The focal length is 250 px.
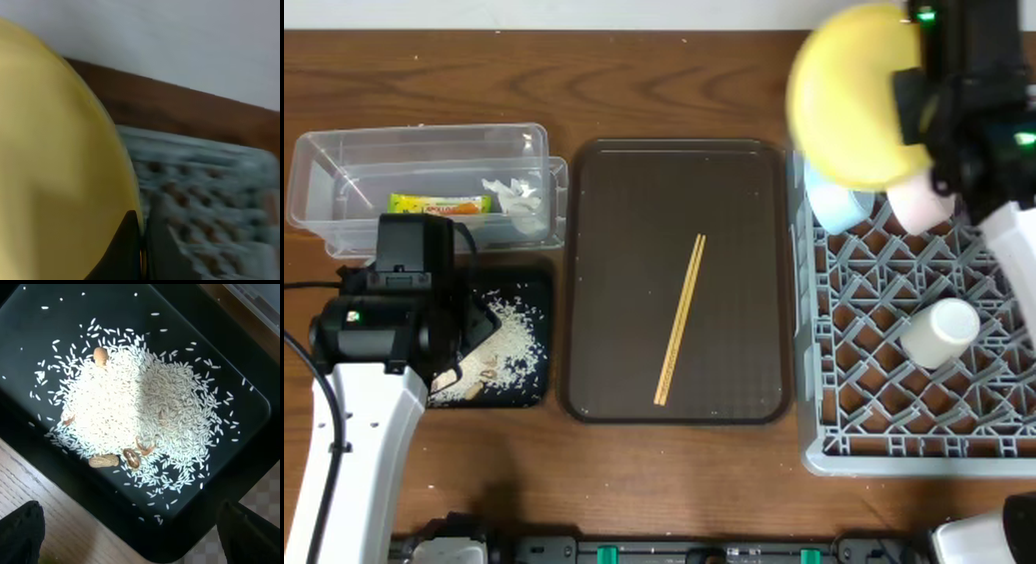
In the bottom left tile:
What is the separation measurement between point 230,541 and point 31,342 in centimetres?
21.5

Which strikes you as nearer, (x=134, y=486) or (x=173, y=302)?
(x=173, y=302)

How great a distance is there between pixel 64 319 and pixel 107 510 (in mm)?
174

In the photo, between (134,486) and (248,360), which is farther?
(134,486)

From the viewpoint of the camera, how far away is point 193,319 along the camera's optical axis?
0.221 meters

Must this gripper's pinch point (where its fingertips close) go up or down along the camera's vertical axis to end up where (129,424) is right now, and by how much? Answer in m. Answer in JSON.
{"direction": "up", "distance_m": 0.033}

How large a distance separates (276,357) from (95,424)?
17.9 centimetres

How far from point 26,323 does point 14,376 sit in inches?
1.88

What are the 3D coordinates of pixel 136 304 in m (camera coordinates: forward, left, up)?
(0.222, 0.004, 0.105)

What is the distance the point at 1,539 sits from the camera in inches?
2.74

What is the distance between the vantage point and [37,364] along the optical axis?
0.222 meters

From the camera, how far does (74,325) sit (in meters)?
0.220

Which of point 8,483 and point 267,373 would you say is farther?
point 8,483

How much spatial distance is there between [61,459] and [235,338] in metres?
0.182

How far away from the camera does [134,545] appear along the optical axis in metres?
0.211

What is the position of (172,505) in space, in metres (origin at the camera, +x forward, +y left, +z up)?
(0.247, -0.031, -0.080)

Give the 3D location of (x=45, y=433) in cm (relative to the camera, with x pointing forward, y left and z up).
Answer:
(23.0, 8.8, -0.8)

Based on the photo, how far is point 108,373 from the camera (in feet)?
0.740

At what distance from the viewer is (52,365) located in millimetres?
223

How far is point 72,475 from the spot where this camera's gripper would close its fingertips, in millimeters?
144

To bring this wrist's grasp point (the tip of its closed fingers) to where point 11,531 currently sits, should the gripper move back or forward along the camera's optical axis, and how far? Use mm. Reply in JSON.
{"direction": "back", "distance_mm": 20}

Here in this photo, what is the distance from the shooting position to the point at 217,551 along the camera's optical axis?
0.256 meters

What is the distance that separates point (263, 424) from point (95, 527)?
191 mm

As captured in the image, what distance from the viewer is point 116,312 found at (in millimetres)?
221

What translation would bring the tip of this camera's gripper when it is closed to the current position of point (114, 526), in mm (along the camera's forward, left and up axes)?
(115, 16, -52)
